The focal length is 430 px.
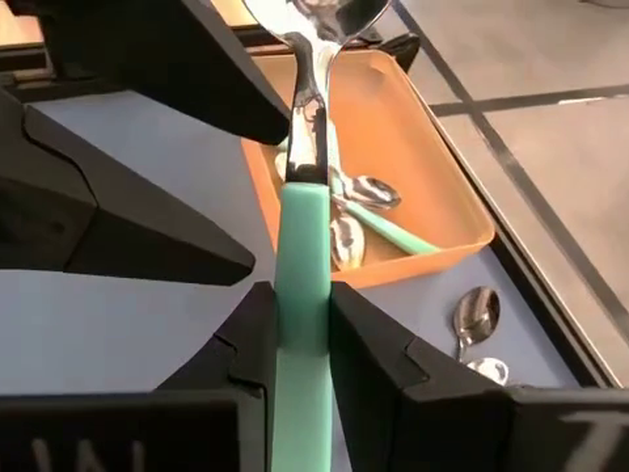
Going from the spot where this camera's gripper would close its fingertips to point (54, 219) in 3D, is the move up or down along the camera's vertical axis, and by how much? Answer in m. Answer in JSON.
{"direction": "up", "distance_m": 0.022}

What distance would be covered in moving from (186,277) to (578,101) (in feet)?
8.559

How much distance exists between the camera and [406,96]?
0.482 m

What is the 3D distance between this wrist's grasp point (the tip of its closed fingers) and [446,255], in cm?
28.9

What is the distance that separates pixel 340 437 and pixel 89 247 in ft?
0.995

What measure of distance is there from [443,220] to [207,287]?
23.9 centimetres

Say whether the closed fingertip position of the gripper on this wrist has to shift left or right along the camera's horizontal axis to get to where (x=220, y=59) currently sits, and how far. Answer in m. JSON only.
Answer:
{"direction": "left", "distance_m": 0.024}

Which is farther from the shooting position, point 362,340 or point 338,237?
point 338,237

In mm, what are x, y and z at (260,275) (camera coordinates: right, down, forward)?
(-50, 36, 388)

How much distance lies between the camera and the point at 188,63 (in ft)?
0.369

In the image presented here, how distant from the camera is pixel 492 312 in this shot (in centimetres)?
40.5

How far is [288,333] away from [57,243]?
0.052m

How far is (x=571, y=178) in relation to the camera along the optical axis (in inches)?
75.24

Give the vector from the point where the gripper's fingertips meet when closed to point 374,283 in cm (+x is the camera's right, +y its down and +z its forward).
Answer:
(5.4, 2.5, 29.2)

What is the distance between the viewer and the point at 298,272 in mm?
95

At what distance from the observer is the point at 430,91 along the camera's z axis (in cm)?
204.4

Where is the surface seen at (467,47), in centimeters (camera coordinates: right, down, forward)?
(78.9, -98.1, 231.9)

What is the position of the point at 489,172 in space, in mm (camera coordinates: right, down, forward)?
(705, -258, 1821)

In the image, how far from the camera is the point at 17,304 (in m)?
0.323

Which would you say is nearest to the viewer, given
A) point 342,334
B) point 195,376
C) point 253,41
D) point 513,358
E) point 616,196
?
point 195,376

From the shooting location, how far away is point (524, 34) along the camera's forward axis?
2.506 meters

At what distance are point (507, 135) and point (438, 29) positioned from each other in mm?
787

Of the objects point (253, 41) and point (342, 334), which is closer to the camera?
point (342, 334)

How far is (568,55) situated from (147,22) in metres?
2.898

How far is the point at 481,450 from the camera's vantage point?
4.6 cm

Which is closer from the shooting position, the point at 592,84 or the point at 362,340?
the point at 362,340

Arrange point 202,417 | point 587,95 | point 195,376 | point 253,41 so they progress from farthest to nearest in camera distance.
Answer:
point 587,95, point 253,41, point 195,376, point 202,417
